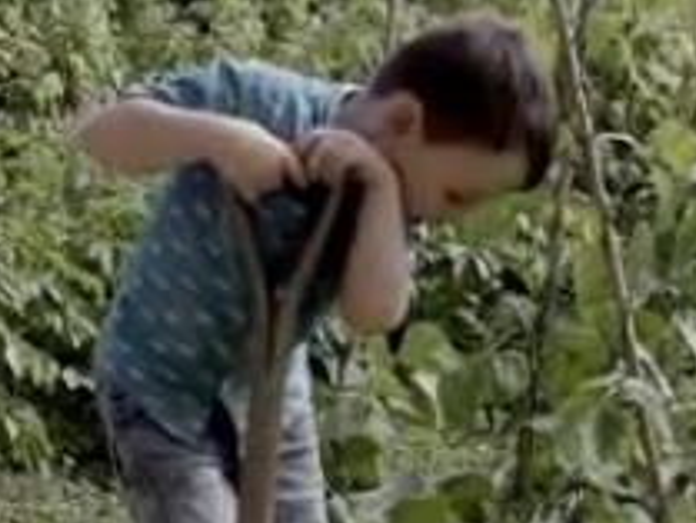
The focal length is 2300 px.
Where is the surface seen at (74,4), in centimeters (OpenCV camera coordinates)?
(-108, -101, 916)

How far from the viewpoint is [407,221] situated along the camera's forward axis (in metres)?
2.87

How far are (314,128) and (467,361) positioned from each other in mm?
823

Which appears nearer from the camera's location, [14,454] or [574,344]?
[574,344]

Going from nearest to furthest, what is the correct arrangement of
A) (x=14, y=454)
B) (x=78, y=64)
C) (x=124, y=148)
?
1. (x=124, y=148)
2. (x=14, y=454)
3. (x=78, y=64)

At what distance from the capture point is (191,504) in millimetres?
2945

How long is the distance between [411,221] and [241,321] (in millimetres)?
255

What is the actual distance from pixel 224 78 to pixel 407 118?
0.28 meters

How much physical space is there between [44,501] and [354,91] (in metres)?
2.69

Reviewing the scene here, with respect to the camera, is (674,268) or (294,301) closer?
(294,301)

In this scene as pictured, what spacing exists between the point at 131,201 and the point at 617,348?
3.14m

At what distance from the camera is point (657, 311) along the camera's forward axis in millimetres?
3748

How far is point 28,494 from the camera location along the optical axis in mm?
5573

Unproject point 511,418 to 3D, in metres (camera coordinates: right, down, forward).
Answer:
(0.26, 0.25, 3.67)

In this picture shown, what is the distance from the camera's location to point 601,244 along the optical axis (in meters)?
3.47

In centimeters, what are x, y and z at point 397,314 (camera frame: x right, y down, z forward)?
(6, 6, 279)

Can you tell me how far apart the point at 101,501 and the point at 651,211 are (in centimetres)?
184

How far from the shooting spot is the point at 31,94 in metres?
8.77

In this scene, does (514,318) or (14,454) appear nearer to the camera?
(514,318)

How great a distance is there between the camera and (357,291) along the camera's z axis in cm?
273

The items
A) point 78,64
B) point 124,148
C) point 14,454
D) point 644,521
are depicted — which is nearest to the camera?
point 124,148

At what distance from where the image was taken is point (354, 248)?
273 centimetres

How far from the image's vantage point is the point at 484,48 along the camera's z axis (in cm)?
284
